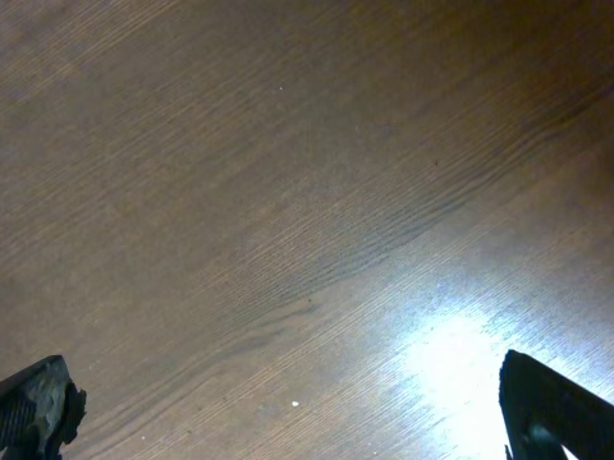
camera-to-point 369,205 distance: 36 centimeters
depth of point 111,224: 33 centimeters
point 505,283 z-depth: 38 centimeters
point 221,421 depth: 35 centimeters
point 242,217 camera range: 34 centimeters
nearer the camera, point 606,206 or point 15,229: Point 15,229
